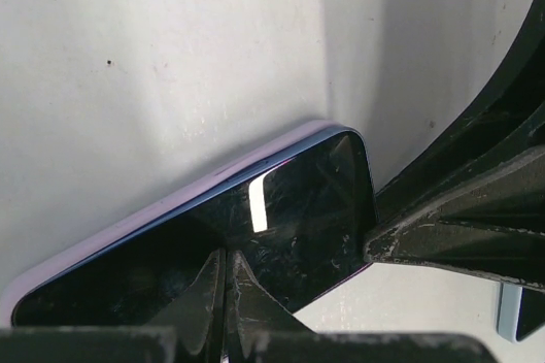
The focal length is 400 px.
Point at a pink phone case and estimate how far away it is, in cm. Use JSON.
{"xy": [30, 279], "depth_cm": 12.9}
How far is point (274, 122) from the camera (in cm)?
16.0
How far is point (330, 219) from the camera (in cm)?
16.3
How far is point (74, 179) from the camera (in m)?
0.132
